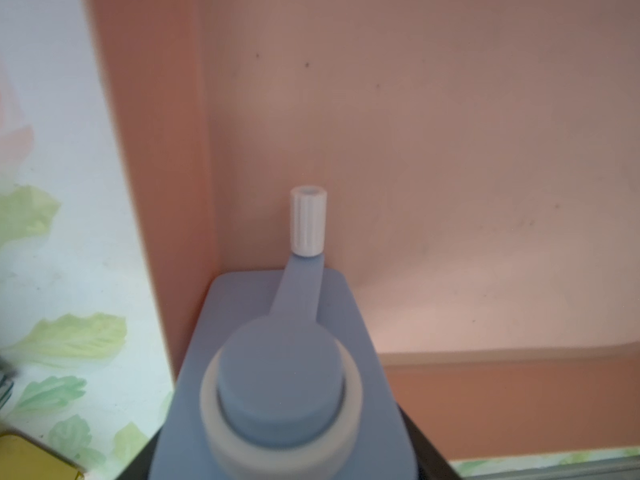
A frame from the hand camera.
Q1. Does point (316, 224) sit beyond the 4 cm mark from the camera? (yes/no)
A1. yes

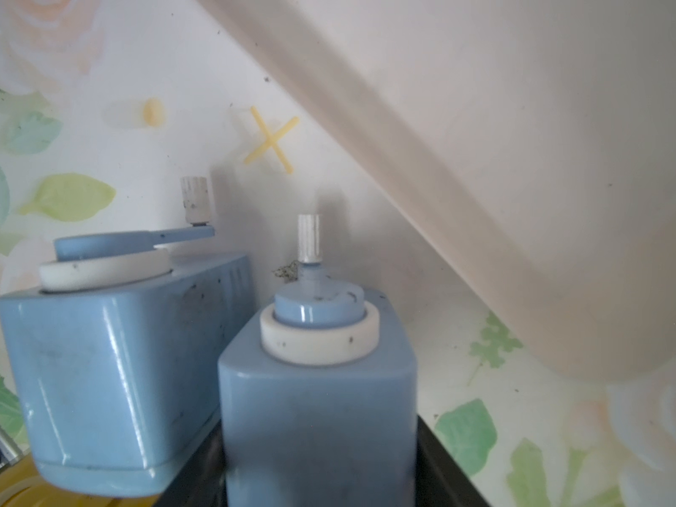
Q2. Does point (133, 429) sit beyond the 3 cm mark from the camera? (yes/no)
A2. yes

